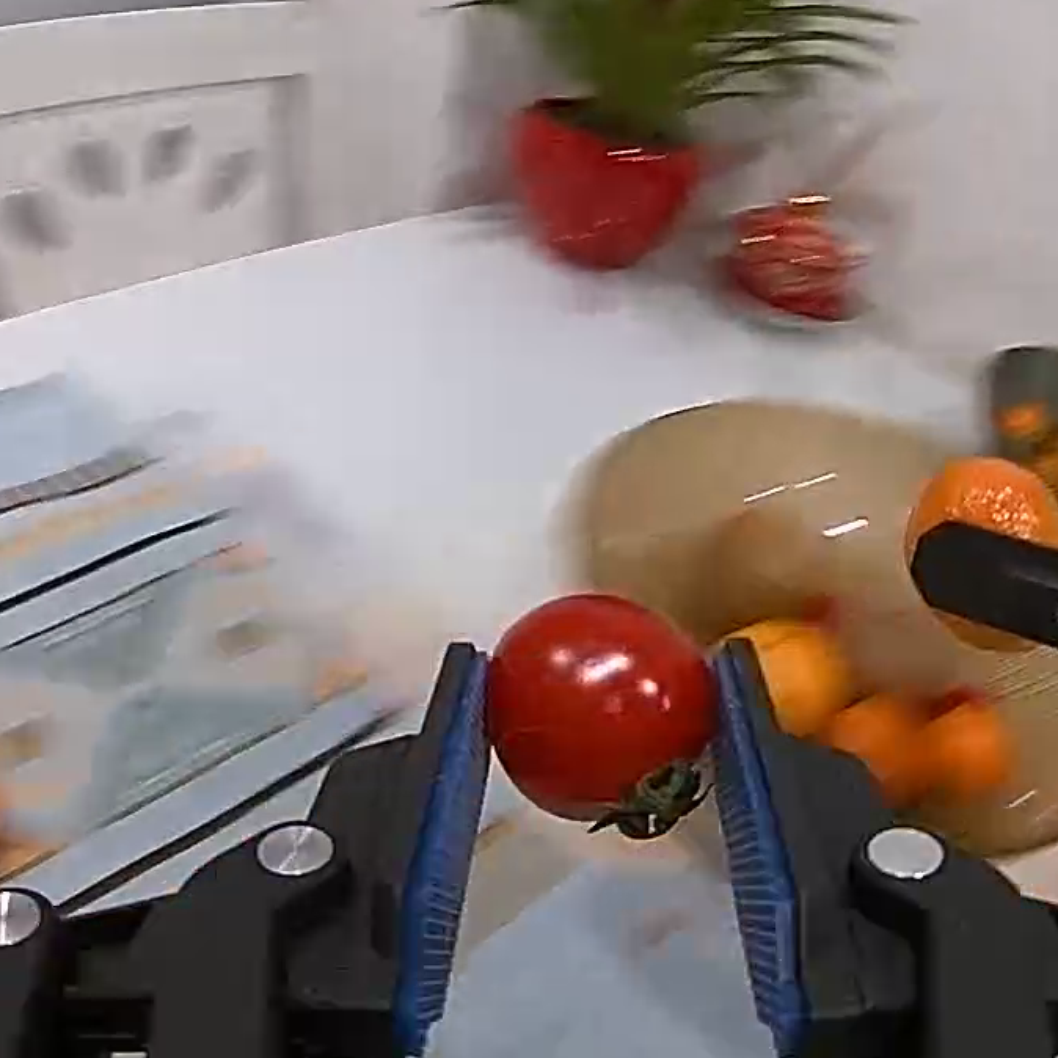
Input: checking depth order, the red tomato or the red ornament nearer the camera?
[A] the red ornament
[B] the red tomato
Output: [B] the red tomato
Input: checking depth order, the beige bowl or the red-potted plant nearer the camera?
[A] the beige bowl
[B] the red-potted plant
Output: [A] the beige bowl
